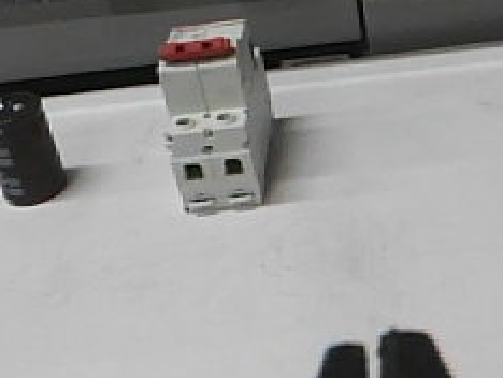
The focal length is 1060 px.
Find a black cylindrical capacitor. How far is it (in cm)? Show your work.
Position in the image: (11, 123)
Endpoints: (2, 95), (39, 203)
Span in pixels = √((39 − 2)² + (203 − 95)²) = 114 px
Physical span ≈ 5.3 cm
Distance from the camera = focal length × physical span ÷ span in pixels = 1060 × 5.3 ÷ 114 = 49.3 cm
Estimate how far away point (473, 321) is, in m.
0.38
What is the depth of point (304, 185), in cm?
48.1
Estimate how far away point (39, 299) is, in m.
0.43
